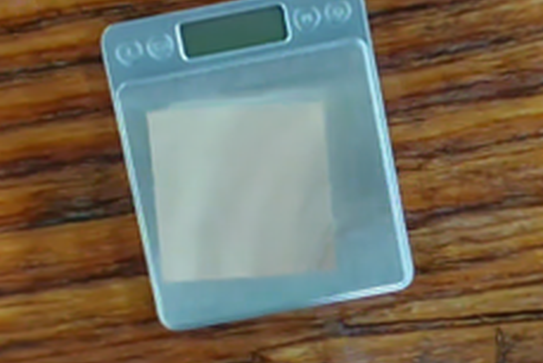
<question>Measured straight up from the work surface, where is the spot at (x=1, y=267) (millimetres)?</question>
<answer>0 millimetres</answer>
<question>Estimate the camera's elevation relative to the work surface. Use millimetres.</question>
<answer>435 millimetres</answer>
